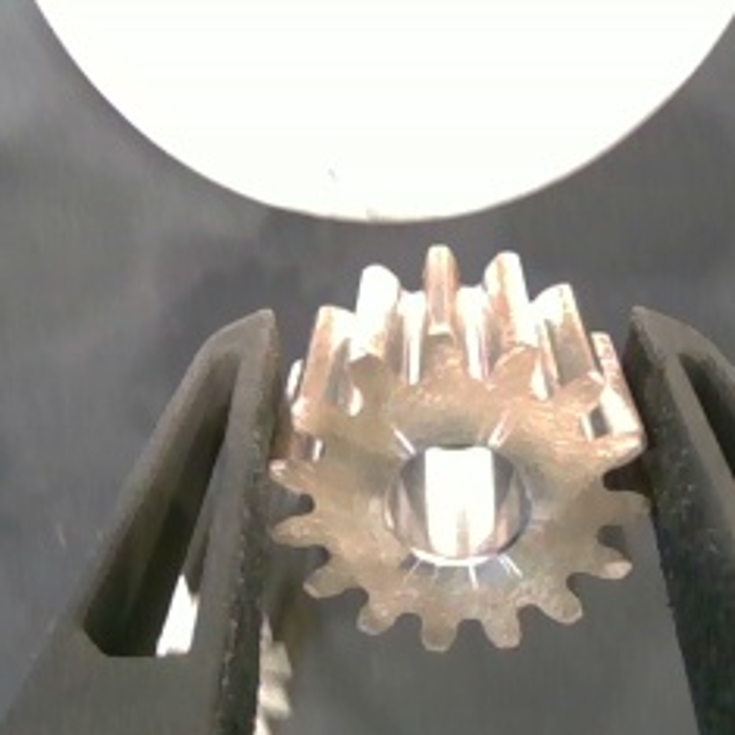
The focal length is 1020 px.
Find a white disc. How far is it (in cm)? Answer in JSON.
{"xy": [398, 89], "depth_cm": 18.9}
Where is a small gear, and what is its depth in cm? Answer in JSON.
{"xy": [461, 433], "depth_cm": 10.4}
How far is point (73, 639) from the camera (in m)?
0.077
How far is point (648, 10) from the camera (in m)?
0.180
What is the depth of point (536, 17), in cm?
18.2
